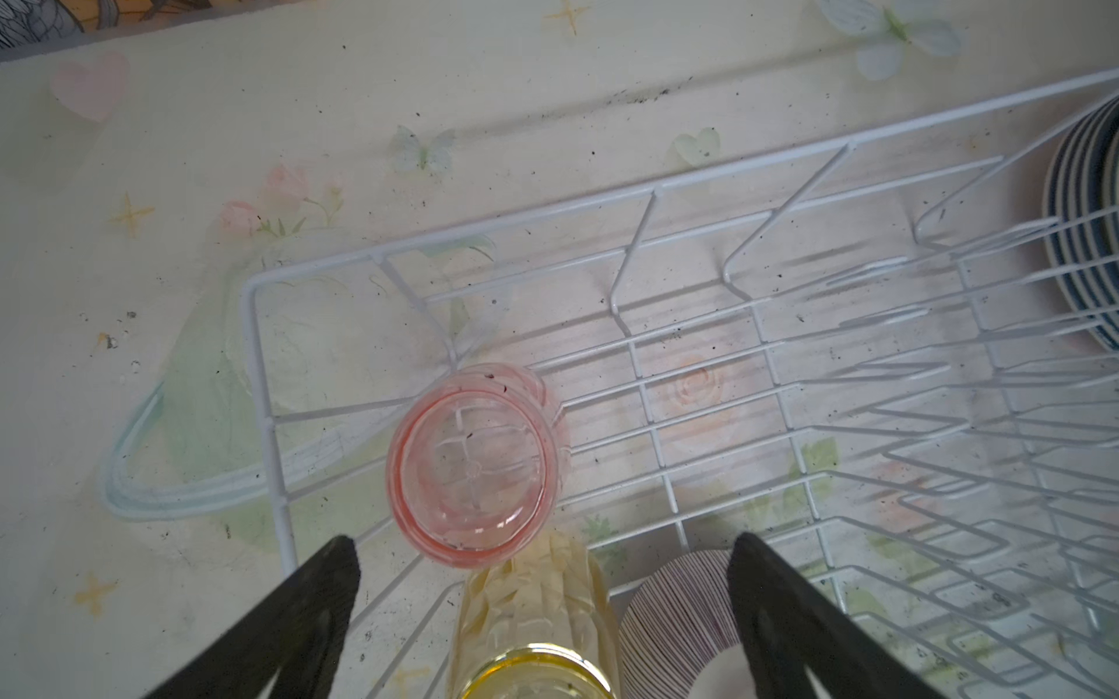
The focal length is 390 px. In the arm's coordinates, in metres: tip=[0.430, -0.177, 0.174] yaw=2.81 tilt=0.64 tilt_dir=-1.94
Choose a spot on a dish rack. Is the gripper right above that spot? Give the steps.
Dish rack: pixel (829, 372)
Spot straight below the gripper: (538, 514)
Error right in the image ≈ 0.200 m
Error up in the image ≈ 0.056 m
Image right, in the arm's axes = (cos(yaw), sin(yaw)) = (cos(2.81), sin(2.81)) = (-0.946, 0.326)
Image up, in the arm's axes = (-sin(yaw), cos(yaw)) = (-0.326, -0.946)
Move = error right · image right + error up · image up = 0.200 · (-0.946, 0.326) + 0.056 · (-0.326, -0.946) = (-0.207, 0.012) m
Goal = tip + move = (0.430, -0.177) + (-0.207, 0.012) = (0.223, -0.165) m
Distance to move = √((-0.207)² + 0.012²) = 0.207 m
Lined up (within 0.02 m)? 0.207 ≥ 0.02, so no
